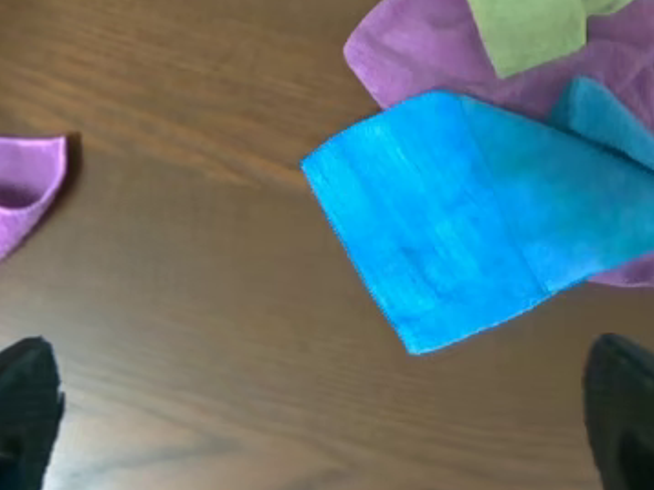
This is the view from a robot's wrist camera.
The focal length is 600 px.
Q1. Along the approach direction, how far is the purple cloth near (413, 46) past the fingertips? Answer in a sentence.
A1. For the fingertips to be even with the purple cloth near (413, 46), the arm must advance 39.8 cm.

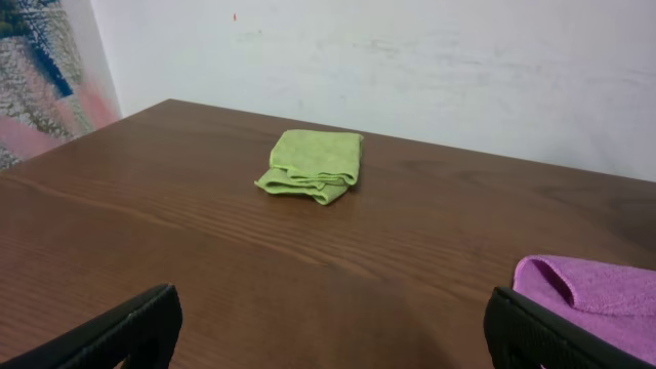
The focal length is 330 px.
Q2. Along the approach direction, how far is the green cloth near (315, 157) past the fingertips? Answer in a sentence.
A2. For the fingertips to be even with the green cloth near (315, 157), the arm must advance 34.9 cm.

